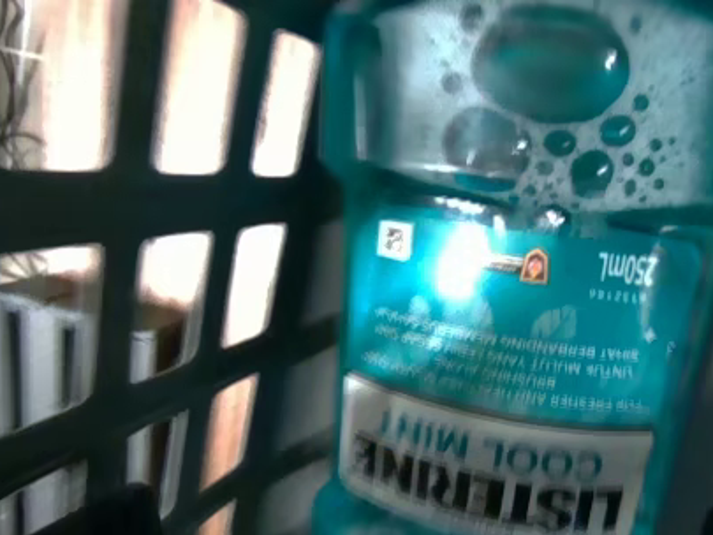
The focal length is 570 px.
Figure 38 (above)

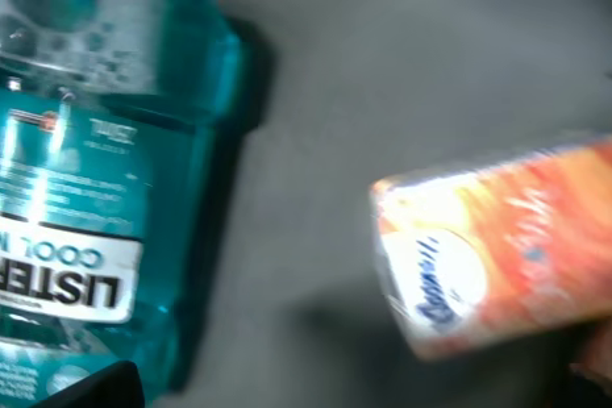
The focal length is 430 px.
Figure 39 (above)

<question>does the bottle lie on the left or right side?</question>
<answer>Left.</answer>
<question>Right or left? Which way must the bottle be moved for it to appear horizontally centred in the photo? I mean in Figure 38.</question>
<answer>Left.</answer>
